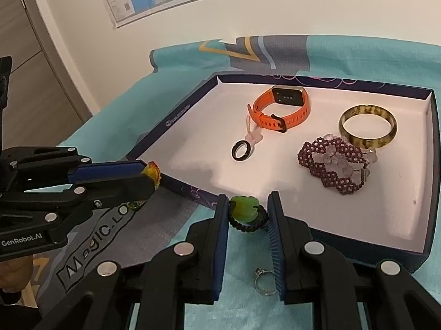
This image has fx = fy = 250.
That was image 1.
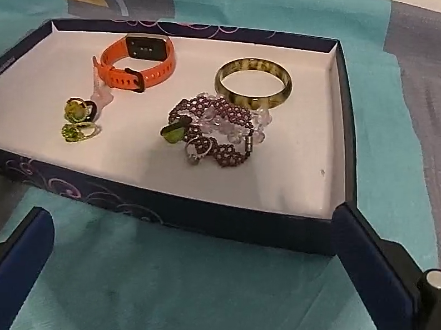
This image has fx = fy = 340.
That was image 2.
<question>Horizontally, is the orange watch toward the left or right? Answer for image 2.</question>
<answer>left</answer>
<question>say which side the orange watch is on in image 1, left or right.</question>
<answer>right</answer>
